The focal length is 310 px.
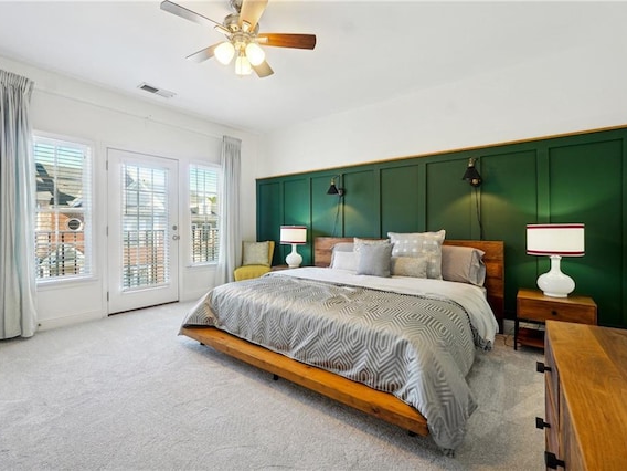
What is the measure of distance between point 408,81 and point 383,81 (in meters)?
0.29

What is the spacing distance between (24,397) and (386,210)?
3951mm

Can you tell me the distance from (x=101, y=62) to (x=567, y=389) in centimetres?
428

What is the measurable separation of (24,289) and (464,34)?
4.89 meters

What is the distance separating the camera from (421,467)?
153 cm

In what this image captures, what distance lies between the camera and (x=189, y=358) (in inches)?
106

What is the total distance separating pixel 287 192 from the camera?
17.6 ft

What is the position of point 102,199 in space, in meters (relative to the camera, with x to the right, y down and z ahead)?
(-2.65, -0.45, 3.79)

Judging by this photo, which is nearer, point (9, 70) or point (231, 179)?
point (9, 70)

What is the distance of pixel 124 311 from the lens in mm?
4050

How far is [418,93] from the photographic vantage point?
12.9 feet

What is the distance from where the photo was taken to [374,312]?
6.84 ft

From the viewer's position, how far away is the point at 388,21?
8.44 ft

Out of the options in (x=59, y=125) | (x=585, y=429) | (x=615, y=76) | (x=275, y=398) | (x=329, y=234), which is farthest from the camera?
(x=329, y=234)

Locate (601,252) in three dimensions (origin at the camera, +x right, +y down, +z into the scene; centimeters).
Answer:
(269, 16, 299)

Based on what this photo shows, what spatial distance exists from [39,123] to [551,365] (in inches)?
186

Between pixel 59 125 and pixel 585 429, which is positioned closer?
pixel 585 429

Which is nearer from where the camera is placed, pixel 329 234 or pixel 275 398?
pixel 275 398

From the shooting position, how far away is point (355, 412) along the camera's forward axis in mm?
1952

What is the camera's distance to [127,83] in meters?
3.61

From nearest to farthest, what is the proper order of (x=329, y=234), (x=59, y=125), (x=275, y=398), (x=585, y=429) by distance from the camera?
(x=585, y=429) → (x=275, y=398) → (x=59, y=125) → (x=329, y=234)

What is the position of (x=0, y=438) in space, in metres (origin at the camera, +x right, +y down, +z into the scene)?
(-1.73, 1.12, 1.65)

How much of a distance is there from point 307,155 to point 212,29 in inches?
103
